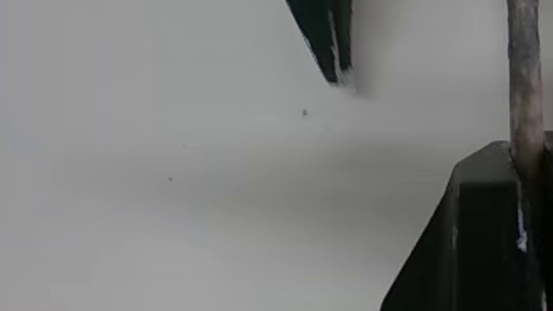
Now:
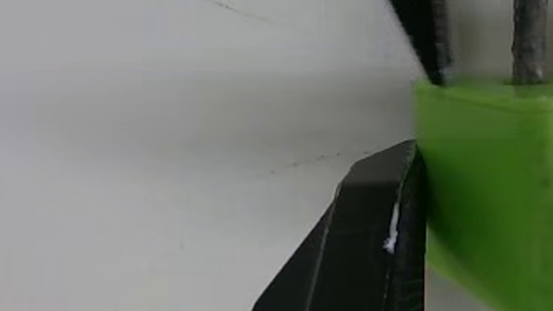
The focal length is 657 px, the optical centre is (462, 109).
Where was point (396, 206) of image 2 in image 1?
on the gripper
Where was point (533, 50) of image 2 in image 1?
moved
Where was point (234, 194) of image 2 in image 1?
out of view
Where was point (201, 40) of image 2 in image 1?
out of view
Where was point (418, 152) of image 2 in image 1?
on the gripper
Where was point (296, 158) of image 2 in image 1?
out of view
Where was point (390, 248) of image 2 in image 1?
on the gripper
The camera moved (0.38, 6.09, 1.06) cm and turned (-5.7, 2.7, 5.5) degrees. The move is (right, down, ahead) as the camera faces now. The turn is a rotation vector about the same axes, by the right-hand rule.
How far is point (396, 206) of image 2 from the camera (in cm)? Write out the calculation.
Match in image 1: it moves with the camera, so can't triangulate
Estimated depth ≈ 7.3 cm
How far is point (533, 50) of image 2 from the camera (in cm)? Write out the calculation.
Match in image 1: it moved, so can't triangulate
Estimated depth ≈ 9.2 cm
